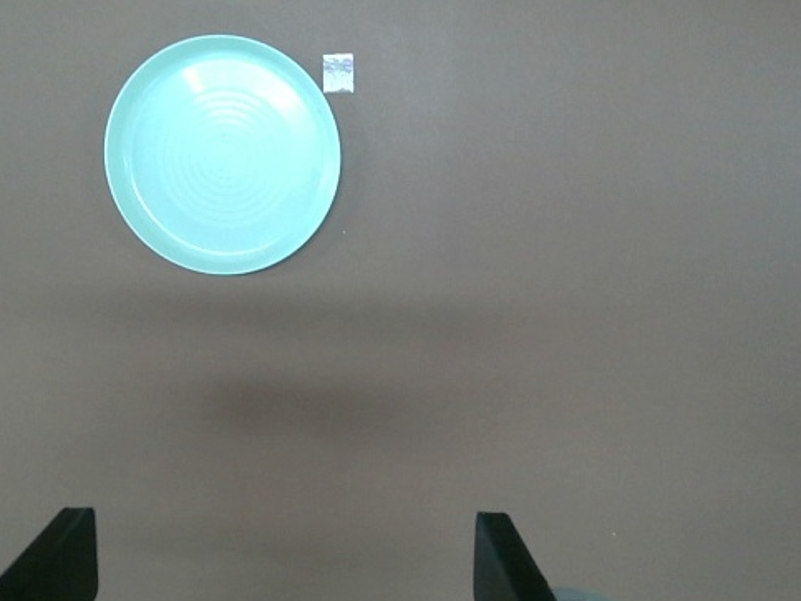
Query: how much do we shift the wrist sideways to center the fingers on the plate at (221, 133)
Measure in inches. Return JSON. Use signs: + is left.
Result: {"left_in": 3.0}
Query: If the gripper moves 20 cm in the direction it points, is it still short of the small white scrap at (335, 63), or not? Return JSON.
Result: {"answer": true}
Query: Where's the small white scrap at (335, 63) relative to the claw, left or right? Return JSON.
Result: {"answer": "right"}
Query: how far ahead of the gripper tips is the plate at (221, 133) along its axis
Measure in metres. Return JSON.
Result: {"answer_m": 0.361}
